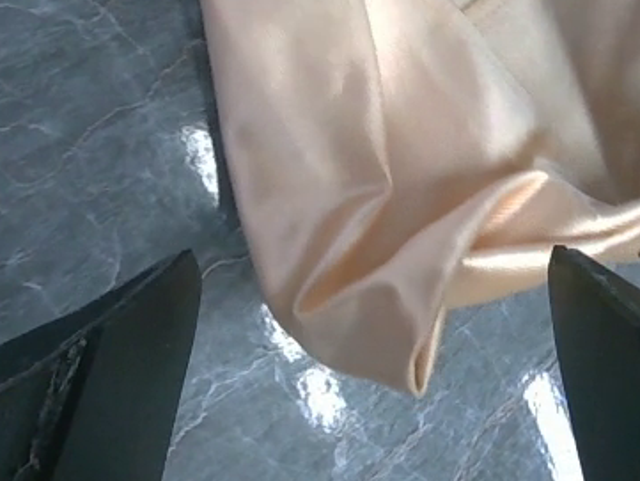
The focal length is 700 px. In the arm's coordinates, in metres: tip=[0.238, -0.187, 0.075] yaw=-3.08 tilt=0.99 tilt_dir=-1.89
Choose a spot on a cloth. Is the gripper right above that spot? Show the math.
Cloth: pixel (451, 32)
Where the gripper would land: (286, 252)
Error right in the image ~ 0.062 m
Error up in the image ~ 0.070 m
Image right, in the arm's axes = (cos(yaw), sin(yaw)) = (cos(-3.08), sin(-3.08)) = (-0.998, -0.062)
Image up, in the arm's axes = (-sin(yaw), cos(yaw)) = (0.062, -0.998)
Move = error right * image right + error up * image up = 0.062 * (-0.998, -0.062) + 0.070 * (0.062, -0.998) = (-0.058, -0.074) m
Target = tip + move = (0.238, -0.187) + (-0.058, -0.074) = (0.180, -0.261) m
Distance to move = sqrt((-0.058)**2 + (-0.074)**2) = 0.094 m
Lined up (within 0.02 m)? 0.094 >= 0.02, so no
